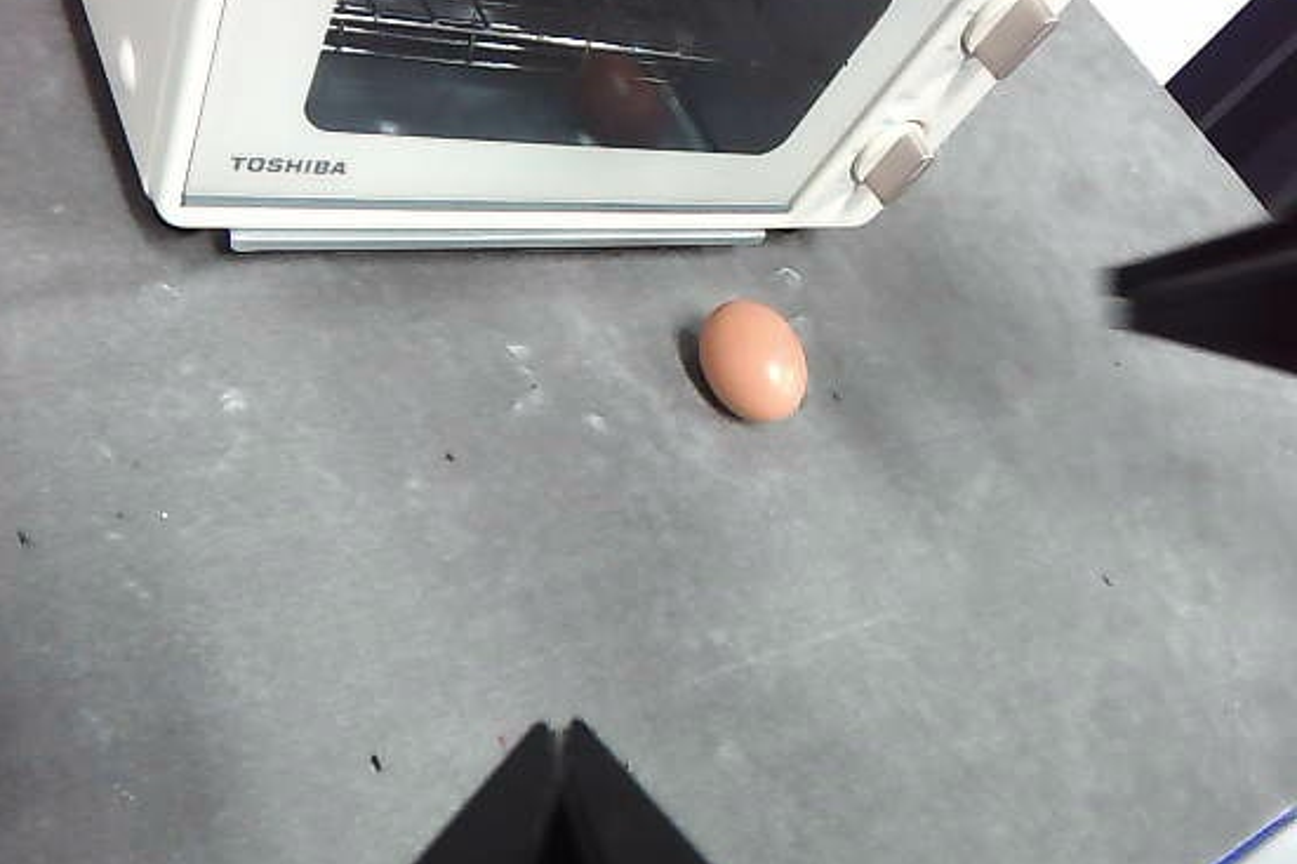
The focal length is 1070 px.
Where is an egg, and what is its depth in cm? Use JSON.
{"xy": [756, 373], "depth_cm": 46.6}
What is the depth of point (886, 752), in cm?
41.8
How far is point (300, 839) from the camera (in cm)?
30.8
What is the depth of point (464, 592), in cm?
37.4
